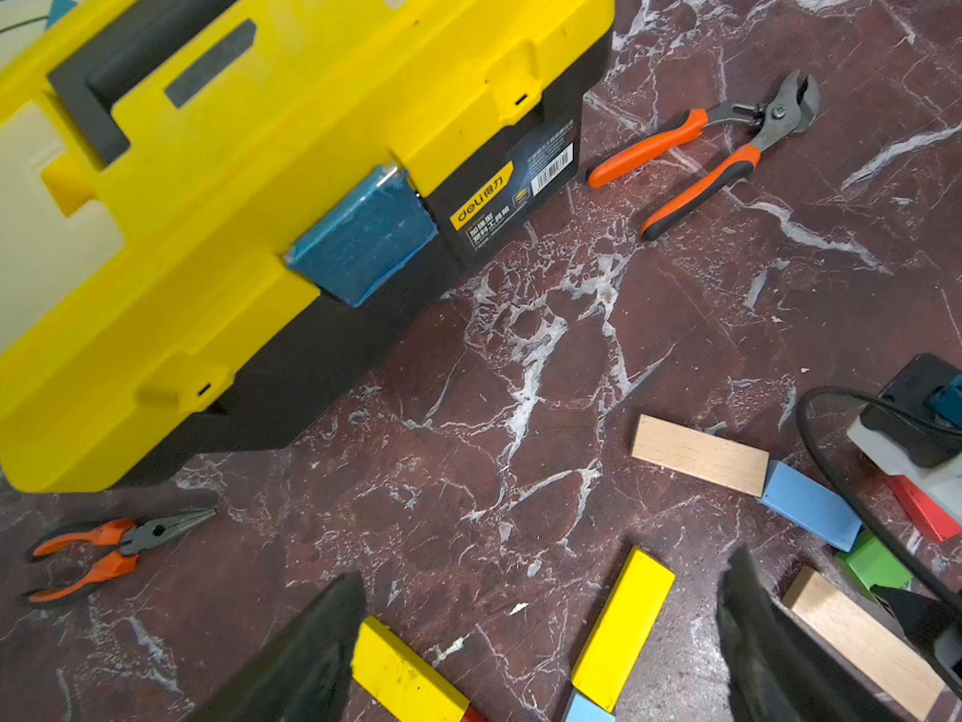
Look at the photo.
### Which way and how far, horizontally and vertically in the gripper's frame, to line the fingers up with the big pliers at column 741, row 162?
16.1 centimeters to the right; 7.4 centimeters up

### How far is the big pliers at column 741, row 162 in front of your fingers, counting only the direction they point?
28.7 centimeters

